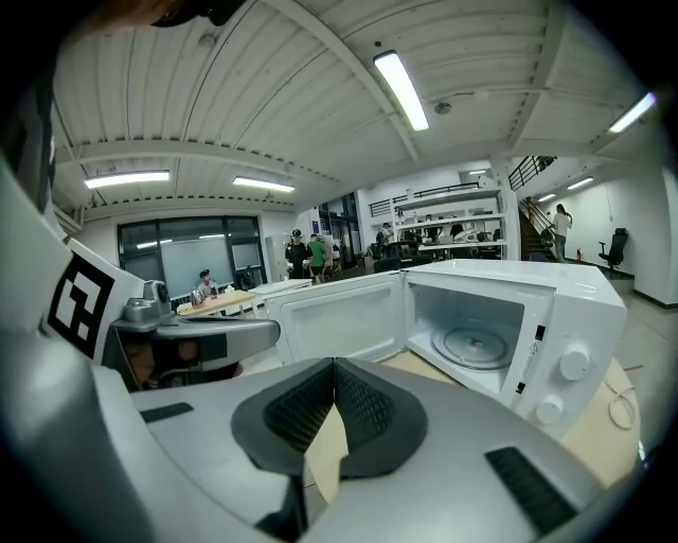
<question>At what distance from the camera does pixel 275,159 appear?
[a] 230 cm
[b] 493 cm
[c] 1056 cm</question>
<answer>a</answer>
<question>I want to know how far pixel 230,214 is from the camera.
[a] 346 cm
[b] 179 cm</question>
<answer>a</answer>
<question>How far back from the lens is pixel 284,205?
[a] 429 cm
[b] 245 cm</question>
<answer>a</answer>
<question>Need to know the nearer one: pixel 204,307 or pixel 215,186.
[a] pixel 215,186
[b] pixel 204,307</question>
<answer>b</answer>
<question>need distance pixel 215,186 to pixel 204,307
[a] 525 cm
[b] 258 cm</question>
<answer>b</answer>
